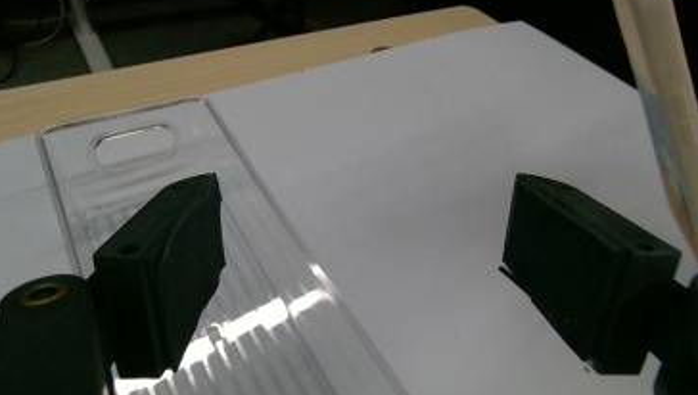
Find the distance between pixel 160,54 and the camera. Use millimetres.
1478
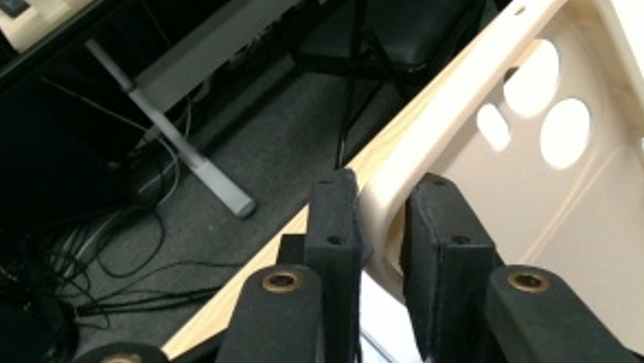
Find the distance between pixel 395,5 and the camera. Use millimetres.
1066
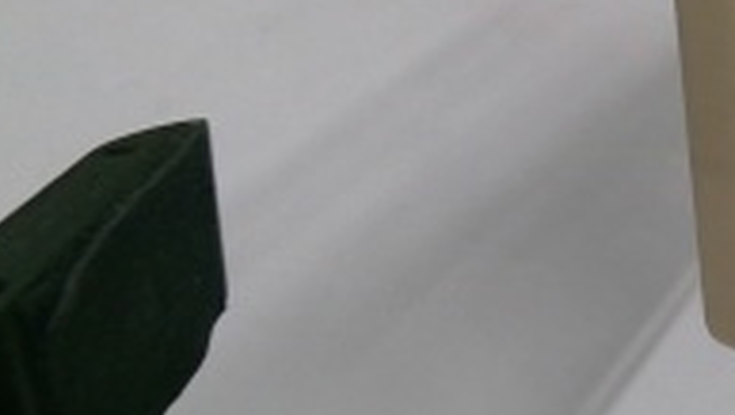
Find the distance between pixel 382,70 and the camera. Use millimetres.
320
